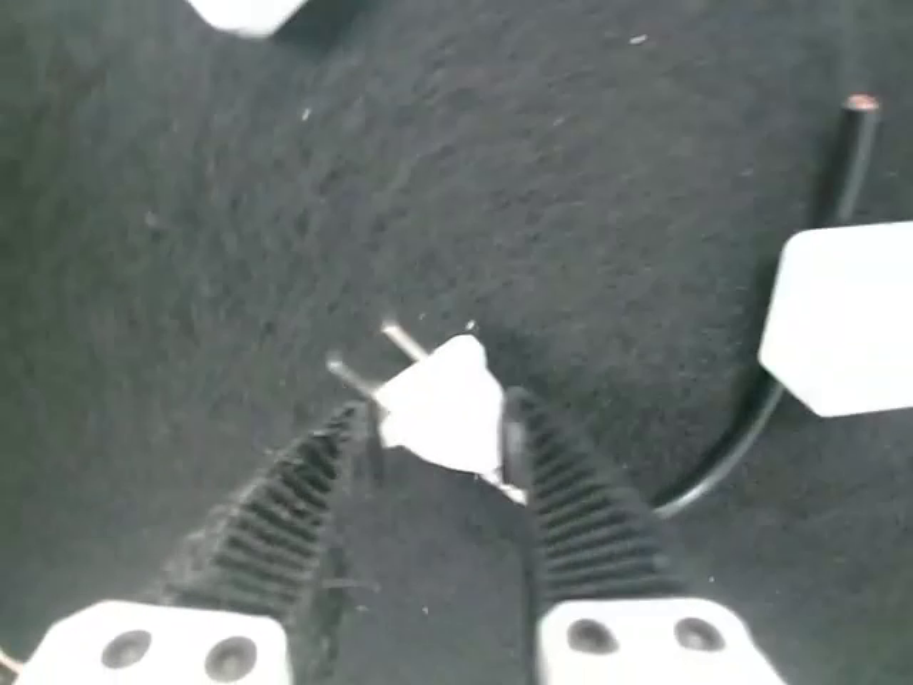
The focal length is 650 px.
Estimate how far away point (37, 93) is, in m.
0.119
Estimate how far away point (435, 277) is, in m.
0.132
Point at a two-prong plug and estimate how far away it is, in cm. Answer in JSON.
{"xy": [444, 396], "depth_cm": 12.8}
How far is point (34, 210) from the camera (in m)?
0.127
